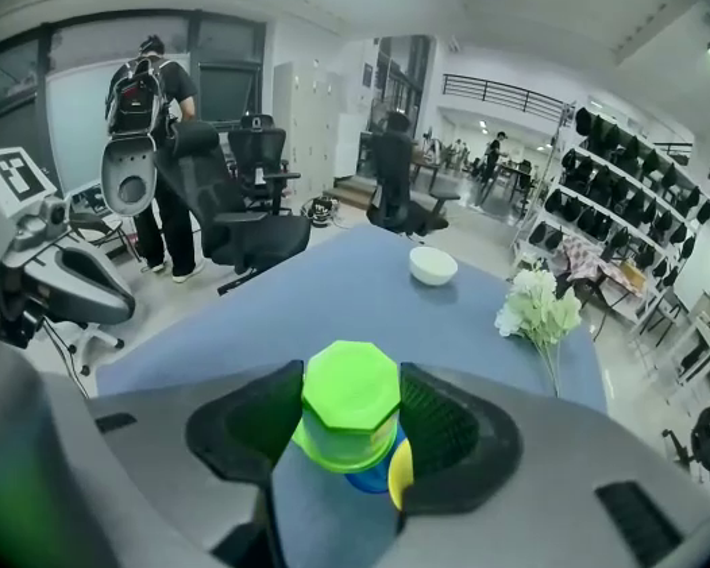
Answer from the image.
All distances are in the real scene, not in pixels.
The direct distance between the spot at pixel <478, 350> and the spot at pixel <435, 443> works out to 28 cm.
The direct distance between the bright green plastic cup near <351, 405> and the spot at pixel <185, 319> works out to 33 cm.
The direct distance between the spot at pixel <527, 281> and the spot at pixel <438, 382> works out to 34 cm.
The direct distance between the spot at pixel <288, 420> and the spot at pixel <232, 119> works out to 336 cm.
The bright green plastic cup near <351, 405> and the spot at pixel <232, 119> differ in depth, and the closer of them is the bright green plastic cup near <351, 405>.
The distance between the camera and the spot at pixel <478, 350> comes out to 30 cm.
